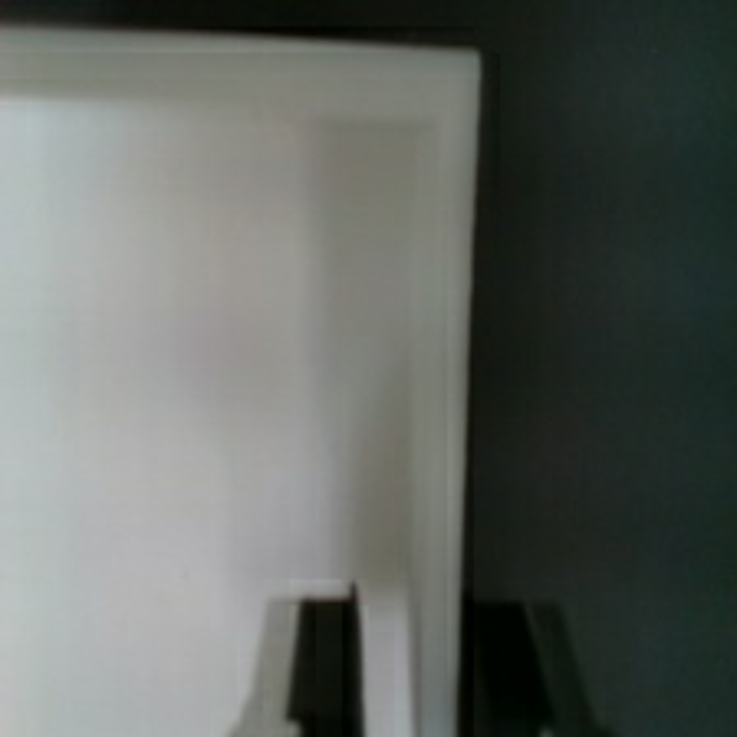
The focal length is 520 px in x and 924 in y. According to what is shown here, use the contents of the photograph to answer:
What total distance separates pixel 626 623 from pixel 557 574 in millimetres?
31

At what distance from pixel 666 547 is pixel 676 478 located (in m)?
0.016

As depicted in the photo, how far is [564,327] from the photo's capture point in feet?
0.614

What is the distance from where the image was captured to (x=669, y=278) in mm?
187

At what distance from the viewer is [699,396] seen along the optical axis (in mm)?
193

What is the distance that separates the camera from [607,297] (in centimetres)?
18.7

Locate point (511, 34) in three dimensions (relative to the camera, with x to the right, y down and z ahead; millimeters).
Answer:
(46, -62, 174)

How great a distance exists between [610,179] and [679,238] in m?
0.029

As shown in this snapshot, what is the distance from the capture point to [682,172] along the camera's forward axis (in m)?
0.182

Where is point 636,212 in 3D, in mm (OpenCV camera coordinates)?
(92, -30, 184)

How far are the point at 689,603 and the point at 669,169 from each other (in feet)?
0.312

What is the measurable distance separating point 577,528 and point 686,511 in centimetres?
4.2

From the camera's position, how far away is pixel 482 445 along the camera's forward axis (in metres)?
0.189

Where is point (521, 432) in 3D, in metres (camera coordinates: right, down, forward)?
(0.054, 0.014, 0.191)

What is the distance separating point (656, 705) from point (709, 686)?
0.022 meters

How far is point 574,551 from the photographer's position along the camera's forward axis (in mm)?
198

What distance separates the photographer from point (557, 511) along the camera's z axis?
19.6 cm

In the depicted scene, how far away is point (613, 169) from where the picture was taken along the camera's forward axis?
0.181 metres
